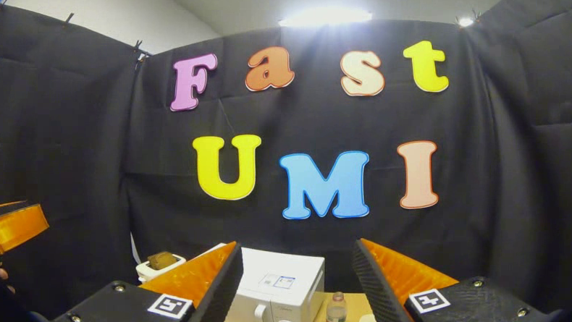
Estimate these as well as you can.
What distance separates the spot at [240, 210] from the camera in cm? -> 92.0 centimeters
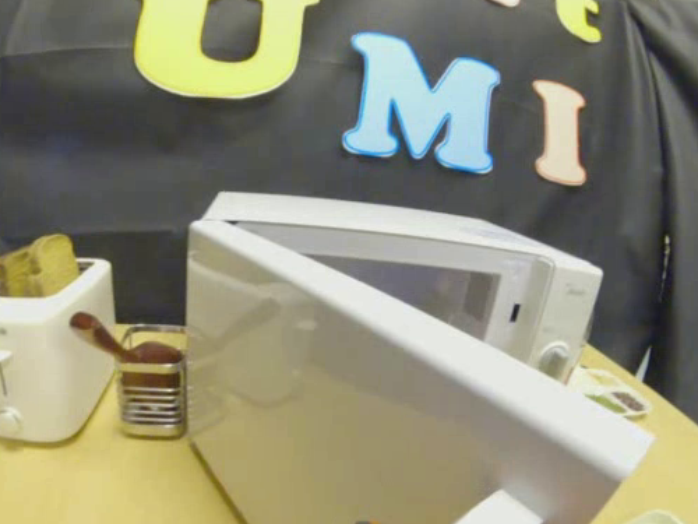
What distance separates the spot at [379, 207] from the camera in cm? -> 64.6 centimeters
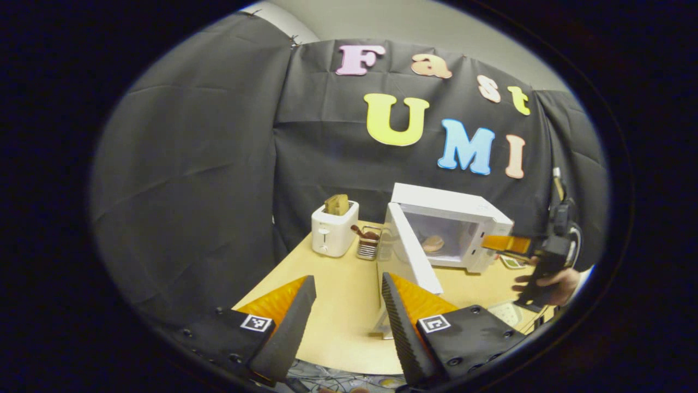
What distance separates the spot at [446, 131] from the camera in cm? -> 77.2 centimeters
